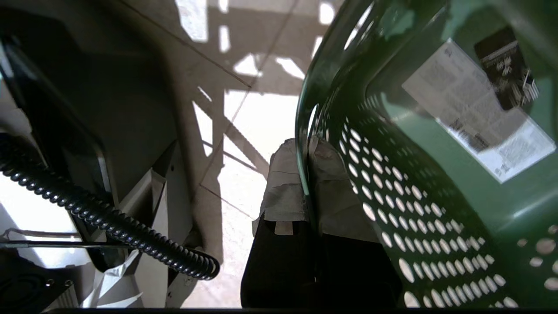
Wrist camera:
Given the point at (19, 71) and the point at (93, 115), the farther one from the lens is the point at (93, 115).
